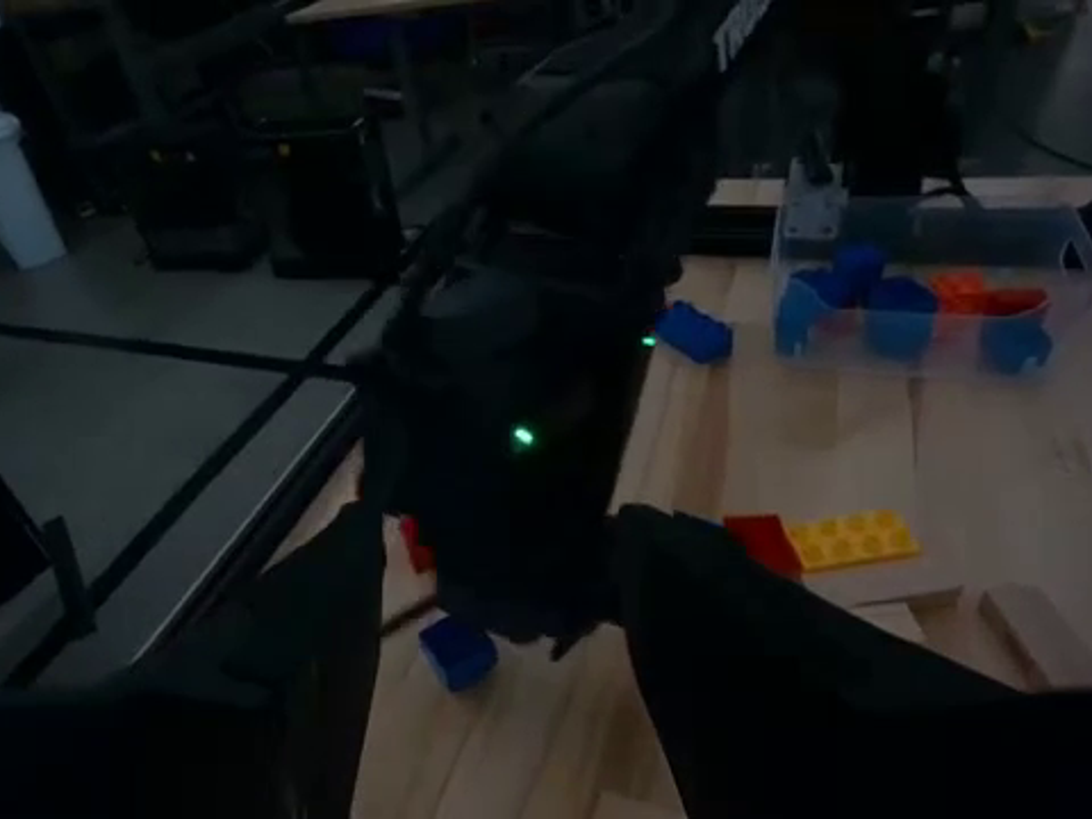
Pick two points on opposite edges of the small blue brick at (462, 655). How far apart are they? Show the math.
Actual span ≈ 3.9 cm
Edges: (439, 621), (480, 681)
Span in the image = √((480 - 439)² + (681 - 621)²) = 73 px
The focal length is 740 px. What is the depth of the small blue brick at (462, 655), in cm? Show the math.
Depth = focal length · actual span / span in the image = 740 · 3.9 / 73 = 39.5 cm
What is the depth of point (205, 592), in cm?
47.3
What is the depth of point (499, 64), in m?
3.68
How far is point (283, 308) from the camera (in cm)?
260.9
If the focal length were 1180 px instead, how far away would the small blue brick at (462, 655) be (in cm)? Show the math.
Depth = focal length · actual span / span in the image = 1180 · 3.9 / 73 = 63.0 cm
